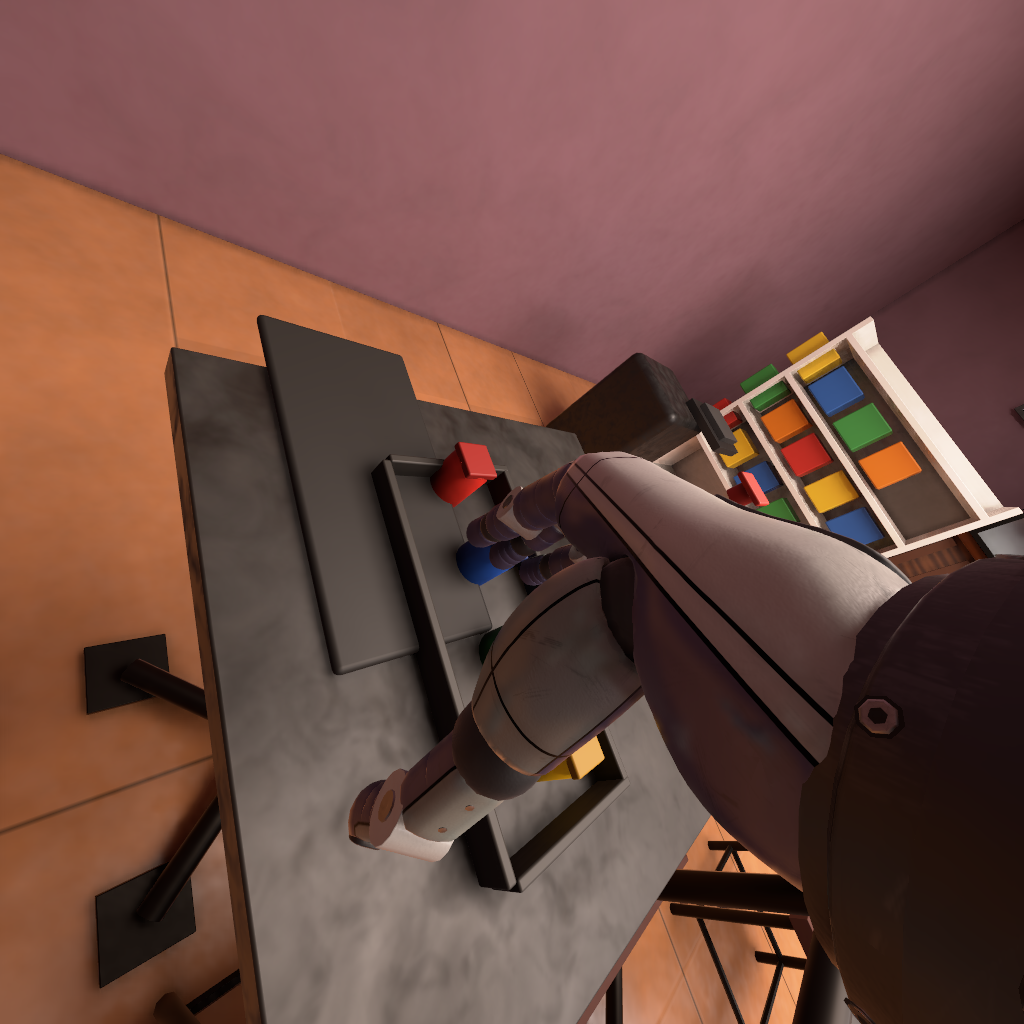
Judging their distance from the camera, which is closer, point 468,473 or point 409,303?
point 468,473

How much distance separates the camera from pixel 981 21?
173.3 cm

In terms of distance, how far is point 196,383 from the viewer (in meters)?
0.304

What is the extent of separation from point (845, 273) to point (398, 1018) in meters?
4.228

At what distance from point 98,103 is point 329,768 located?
5.761 ft

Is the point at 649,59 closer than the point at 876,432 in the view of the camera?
Yes

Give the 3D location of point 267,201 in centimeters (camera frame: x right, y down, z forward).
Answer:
(-81.2, -103.1, 144.2)

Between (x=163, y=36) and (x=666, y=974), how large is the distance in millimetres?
2899

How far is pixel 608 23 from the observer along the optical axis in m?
1.326

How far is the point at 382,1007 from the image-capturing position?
219 mm

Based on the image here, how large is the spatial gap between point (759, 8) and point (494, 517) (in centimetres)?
223.3

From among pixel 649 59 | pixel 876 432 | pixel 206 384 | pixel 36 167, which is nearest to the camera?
pixel 206 384

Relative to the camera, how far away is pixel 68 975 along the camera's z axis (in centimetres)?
64.8

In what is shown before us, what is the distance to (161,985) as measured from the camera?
2.295 feet

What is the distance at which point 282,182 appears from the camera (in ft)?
4.620

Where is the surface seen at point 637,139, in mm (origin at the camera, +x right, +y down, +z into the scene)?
(487, -1445, 1685)

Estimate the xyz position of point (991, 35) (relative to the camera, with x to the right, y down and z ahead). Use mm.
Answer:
(1991, -1979, 1803)

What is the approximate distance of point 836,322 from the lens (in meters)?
3.747

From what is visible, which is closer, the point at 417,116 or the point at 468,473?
the point at 468,473

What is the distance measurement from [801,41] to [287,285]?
206.3 cm

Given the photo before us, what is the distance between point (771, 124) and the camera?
5.986 ft

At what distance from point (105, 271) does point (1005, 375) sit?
210.43 inches

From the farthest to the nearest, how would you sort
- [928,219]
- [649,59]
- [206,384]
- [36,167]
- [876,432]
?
[928,219]
[876,432]
[649,59]
[36,167]
[206,384]
